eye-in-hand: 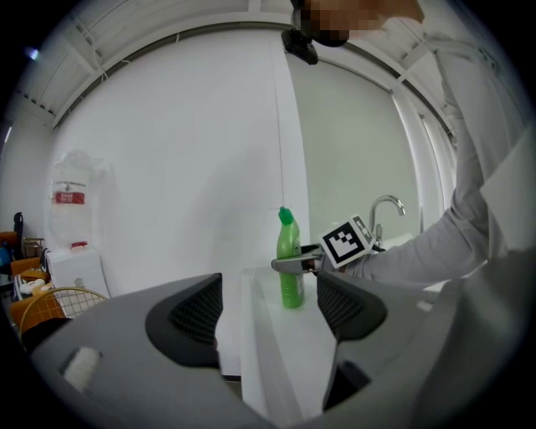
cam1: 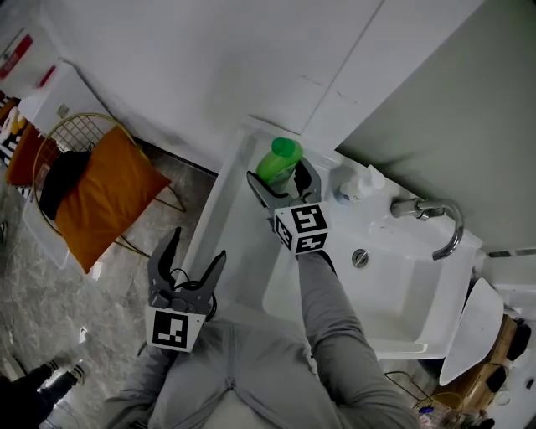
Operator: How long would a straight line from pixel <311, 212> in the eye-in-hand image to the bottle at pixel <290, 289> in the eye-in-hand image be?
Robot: 0.415 m
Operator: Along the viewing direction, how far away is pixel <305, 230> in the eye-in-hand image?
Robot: 0.441 m
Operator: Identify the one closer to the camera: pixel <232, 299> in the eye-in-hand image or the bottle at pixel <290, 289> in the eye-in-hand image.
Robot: the bottle at pixel <290, 289> in the eye-in-hand image
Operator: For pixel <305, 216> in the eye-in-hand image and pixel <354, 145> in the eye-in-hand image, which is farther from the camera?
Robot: pixel <354, 145> in the eye-in-hand image
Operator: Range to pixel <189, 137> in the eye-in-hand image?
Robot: 0.393 m
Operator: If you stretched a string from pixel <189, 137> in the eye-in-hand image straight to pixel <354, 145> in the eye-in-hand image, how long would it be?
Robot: 0.906 m
